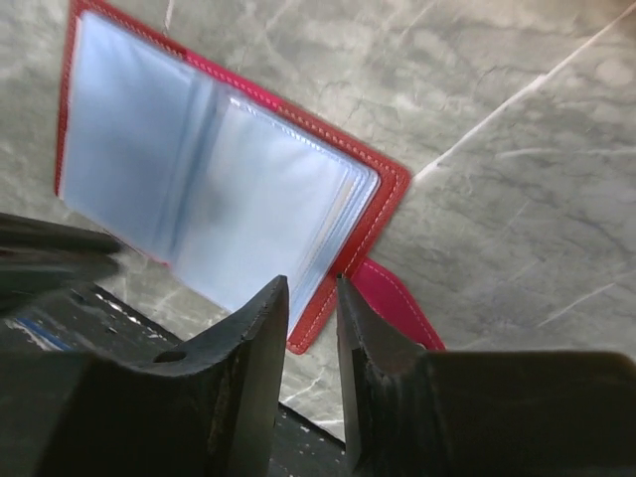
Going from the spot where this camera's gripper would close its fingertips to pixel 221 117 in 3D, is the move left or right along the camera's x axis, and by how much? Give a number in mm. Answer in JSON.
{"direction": "left", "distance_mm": 38}

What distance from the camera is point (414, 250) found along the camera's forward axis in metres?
0.16

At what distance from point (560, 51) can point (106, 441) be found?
0.483 feet

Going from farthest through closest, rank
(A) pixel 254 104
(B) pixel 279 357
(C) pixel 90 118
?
(C) pixel 90 118, (A) pixel 254 104, (B) pixel 279 357

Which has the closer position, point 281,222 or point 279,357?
point 279,357

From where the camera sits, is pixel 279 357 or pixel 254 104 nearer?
pixel 279 357

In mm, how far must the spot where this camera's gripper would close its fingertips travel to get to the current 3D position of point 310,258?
25

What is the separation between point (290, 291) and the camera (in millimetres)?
181

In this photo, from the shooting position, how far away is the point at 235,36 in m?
0.15

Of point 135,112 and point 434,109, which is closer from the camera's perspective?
point 434,109

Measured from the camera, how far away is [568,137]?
128mm

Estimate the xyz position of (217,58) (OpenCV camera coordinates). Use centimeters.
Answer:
(-4.3, -7.1, 15.4)

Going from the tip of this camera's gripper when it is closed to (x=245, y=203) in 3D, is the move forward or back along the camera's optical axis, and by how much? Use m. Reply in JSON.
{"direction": "forward", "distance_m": 0.023}

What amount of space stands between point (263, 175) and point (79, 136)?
0.10 meters

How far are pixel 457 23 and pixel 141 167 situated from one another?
0.482 ft

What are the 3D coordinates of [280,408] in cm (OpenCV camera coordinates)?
(-2.5, 9.7, 22.0)

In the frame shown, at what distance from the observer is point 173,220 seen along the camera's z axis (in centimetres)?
19.0

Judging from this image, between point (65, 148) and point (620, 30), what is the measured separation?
9.25 inches

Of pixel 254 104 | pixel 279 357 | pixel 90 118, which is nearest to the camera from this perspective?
pixel 279 357

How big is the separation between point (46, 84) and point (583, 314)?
25.7cm

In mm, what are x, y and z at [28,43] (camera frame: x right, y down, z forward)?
(-138, -90, 180)

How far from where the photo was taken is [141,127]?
17.5 cm

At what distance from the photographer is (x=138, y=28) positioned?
0.16m

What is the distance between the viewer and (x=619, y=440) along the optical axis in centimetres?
2.9

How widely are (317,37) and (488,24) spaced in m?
0.06

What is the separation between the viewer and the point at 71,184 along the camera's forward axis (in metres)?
0.20

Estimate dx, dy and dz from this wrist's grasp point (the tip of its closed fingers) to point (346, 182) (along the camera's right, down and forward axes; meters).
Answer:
(0.014, -0.040, 0.006)
